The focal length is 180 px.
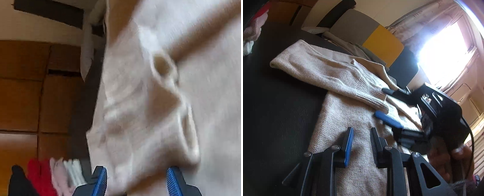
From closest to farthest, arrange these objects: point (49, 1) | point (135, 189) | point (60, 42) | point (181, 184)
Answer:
point (181, 184), point (135, 189), point (49, 1), point (60, 42)

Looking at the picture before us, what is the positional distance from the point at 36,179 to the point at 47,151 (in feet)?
1.837

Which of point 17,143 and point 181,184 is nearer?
point 181,184

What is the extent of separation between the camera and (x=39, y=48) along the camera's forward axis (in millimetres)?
1242

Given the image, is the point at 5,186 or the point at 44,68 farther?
the point at 44,68

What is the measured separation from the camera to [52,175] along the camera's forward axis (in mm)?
446

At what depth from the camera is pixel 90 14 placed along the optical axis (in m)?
0.770

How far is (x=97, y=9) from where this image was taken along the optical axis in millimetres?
699

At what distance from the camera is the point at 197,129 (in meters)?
0.112

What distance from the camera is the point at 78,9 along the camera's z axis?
2.835 ft

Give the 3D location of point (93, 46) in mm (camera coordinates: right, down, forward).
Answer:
(-118, -223, 738)

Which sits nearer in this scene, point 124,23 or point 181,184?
point 181,184

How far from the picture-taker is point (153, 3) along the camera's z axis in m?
0.163

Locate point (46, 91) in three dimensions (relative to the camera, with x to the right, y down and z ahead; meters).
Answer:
(-0.481, -0.054, 1.097)

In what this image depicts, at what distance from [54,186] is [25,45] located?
1173mm

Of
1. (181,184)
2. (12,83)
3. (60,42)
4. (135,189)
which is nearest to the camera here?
(181,184)

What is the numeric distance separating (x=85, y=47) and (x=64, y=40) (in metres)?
0.706

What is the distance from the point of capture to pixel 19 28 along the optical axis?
1.113 meters

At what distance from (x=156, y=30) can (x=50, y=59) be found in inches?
47.87

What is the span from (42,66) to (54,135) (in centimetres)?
50.7

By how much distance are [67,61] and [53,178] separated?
0.970 meters

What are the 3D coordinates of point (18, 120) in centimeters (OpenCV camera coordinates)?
(-62.0, 11.7, 95.1)

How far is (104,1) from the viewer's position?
0.633 metres
